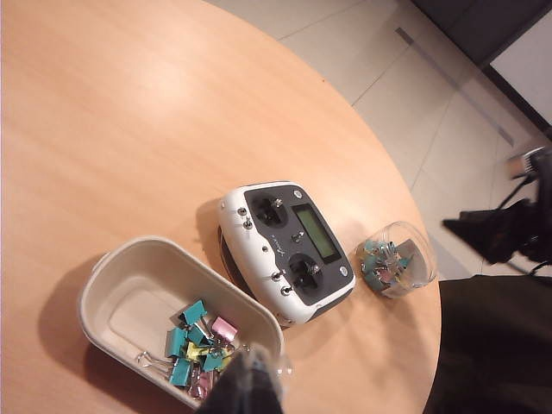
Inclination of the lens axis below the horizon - 44°
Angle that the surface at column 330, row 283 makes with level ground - 10°
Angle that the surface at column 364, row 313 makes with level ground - 0°
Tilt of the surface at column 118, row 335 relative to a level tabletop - 5°
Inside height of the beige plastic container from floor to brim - 4.9 cm
